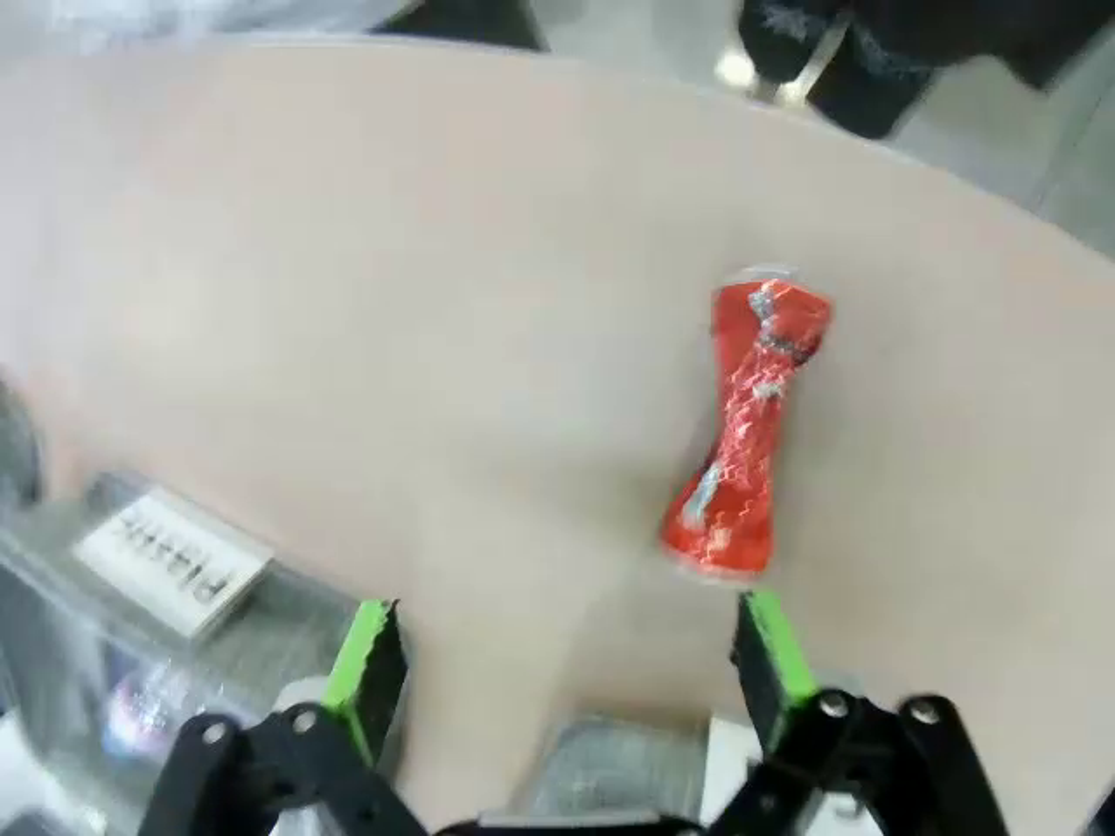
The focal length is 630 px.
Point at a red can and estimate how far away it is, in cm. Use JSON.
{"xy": [748, 438], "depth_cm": 24.2}
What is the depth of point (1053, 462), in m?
0.25
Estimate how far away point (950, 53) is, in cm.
48.2
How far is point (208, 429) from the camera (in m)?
0.35
